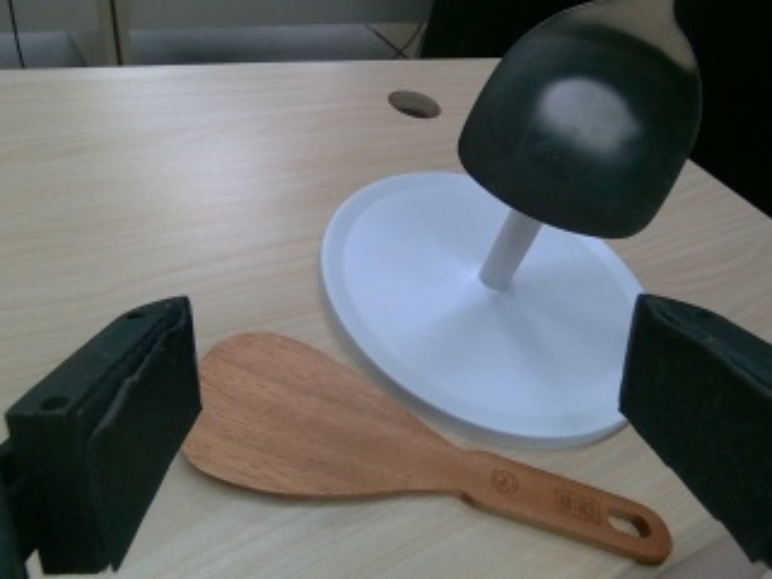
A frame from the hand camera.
**Question:** If the image were mirrored left-to-right, which side would the reddish-brown handle near (507, 488) be on relative to the wooden spatula near (300, 433), left or right? Format: JSON
**Answer:** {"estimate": "left"}

**Question:** Is the pixel column number of the reddish-brown handle near (507, 488) higher than that of the image's centre column? Format: JSON
**Answer:** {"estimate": "yes"}

